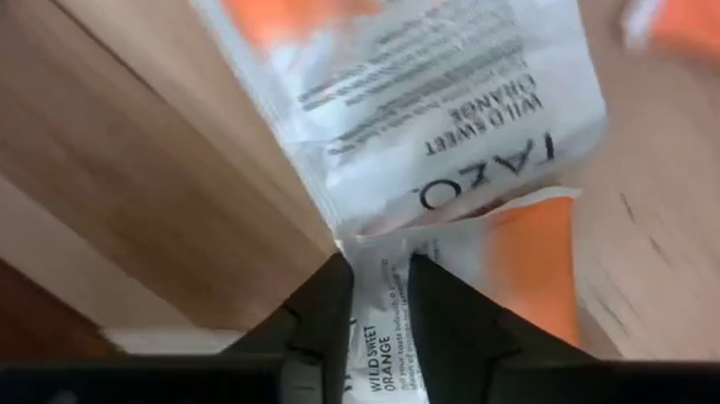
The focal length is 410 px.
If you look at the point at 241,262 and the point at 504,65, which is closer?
the point at 504,65

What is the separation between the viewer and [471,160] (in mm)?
88

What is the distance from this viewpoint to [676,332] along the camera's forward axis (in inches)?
4.70

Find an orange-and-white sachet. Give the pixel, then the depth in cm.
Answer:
[378, 354], 10.3 cm

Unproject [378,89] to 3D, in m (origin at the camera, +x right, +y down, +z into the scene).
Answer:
(0.004, -0.023, 0.083)

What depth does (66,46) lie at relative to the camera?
83mm

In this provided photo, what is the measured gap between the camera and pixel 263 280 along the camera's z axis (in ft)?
0.350

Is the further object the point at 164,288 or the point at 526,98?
the point at 164,288

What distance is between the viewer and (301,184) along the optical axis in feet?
0.318

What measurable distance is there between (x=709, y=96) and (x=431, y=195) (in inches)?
2.65

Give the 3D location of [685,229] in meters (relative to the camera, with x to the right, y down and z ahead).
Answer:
(0.085, 0.007, 0.106)

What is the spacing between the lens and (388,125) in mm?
85

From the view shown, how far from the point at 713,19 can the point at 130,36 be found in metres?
0.119

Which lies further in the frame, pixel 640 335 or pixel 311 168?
pixel 640 335

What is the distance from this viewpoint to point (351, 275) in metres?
0.095

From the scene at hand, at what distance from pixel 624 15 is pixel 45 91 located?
12.5 centimetres

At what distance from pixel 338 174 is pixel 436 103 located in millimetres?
25

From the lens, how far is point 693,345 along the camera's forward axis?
4.80 inches
